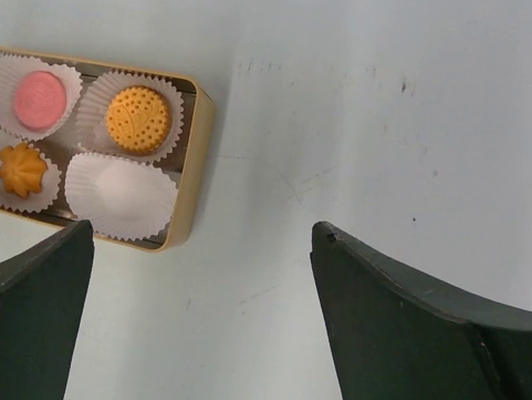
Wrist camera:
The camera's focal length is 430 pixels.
### width of the round orange cookie at pixel (138, 123) less than 2 centimetres?
A) Yes
B) No
B) No

### Does the pink cookie at pixel (40, 95) measure less than 2 centimetres in width?
A) No
B) Yes
A) No

### Given the location of the round orange cookie at pixel (138, 123), what camera-frame translation (left/right, up/down, forward/back) would bring the pink cookie at pixel (40, 95) to it?
A) left: 8.1 centimetres; up: 2.5 centimetres; back: 2.3 centimetres
B) right: 8.1 centimetres; down: 2.5 centimetres; back: 2.3 centimetres
C) left: 8.1 centimetres; down: 2.5 centimetres; back: 2.3 centimetres
D) right: 8.1 centimetres; up: 2.5 centimetres; back: 2.3 centimetres
B) right: 8.1 centimetres; down: 2.5 centimetres; back: 2.3 centimetres

